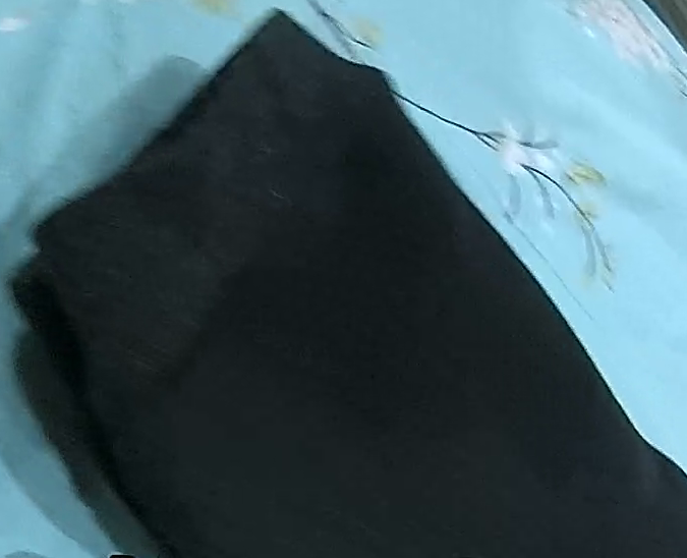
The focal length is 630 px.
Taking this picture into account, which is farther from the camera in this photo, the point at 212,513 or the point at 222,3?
the point at 222,3

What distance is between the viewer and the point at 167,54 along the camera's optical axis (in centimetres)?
19.6

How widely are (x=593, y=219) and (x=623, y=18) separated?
0.177m

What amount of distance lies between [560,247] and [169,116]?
19.9cm

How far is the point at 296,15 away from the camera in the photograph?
0.235 metres

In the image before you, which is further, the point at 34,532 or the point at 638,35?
the point at 638,35

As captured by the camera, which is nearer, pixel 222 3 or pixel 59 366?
pixel 59 366

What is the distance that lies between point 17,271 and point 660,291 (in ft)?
1.132

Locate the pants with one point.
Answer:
(358, 376)

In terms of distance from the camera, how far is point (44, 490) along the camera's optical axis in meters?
0.137

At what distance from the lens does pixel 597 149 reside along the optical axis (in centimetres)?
34.2

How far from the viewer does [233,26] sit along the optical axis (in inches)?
8.47

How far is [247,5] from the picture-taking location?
0.728ft

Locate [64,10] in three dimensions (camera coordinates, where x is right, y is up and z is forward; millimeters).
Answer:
(-86, 91, 175)

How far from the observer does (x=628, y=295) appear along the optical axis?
33.2cm

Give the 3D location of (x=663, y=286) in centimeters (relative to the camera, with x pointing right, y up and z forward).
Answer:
(19.9, 0.3, 35.4)

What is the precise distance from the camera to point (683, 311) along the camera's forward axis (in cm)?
35.8
